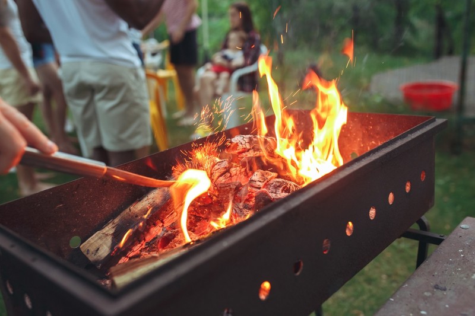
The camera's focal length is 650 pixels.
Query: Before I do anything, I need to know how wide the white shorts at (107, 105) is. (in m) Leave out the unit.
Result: 0.40
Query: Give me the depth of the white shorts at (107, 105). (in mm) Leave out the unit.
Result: 3023
